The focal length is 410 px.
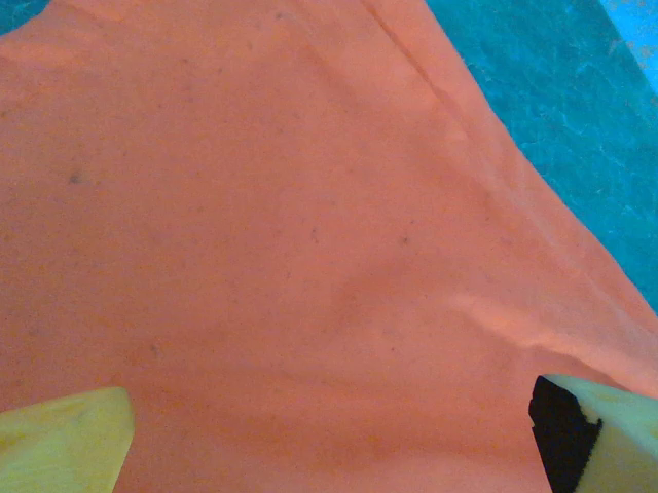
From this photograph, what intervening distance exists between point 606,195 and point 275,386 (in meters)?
0.344

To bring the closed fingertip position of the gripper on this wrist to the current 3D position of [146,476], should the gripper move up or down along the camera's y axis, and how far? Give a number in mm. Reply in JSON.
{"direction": "down", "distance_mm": 57}

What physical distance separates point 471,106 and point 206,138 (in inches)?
7.31

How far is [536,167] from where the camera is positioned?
1.012 ft

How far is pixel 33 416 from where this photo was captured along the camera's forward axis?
2.99 inches

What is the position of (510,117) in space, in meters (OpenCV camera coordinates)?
(0.138, -0.096, 0.296)

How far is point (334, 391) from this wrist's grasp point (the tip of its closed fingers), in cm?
11.9

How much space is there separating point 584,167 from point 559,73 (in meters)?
0.082

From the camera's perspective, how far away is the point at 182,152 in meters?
0.175

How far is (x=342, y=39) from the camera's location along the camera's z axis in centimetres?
22.3

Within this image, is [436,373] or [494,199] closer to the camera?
[436,373]

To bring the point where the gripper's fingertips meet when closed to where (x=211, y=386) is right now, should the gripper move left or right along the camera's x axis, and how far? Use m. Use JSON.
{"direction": "left", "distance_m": 0.050}

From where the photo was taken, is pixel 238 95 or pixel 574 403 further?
pixel 238 95

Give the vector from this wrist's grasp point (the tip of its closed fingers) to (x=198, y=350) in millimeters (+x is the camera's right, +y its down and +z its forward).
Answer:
(-55, 10, 80)

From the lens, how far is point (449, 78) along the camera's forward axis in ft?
0.870

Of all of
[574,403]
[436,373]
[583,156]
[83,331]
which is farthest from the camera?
[583,156]

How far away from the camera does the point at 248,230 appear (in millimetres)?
189

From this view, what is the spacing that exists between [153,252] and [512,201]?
24.3 cm

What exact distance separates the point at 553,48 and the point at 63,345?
39.6 centimetres

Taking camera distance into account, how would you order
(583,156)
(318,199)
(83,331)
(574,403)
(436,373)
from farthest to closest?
(583,156), (436,373), (318,199), (83,331), (574,403)

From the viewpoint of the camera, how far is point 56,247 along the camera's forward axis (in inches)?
5.91

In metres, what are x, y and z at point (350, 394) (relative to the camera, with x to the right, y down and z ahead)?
(0.014, 0.077, 0.211)

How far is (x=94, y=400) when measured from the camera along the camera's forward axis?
3.23 inches

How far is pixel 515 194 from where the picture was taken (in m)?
0.293

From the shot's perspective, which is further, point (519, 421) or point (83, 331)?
point (519, 421)

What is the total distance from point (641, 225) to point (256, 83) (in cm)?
40.0

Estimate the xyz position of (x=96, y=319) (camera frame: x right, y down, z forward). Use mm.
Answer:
(-88, 28, 155)
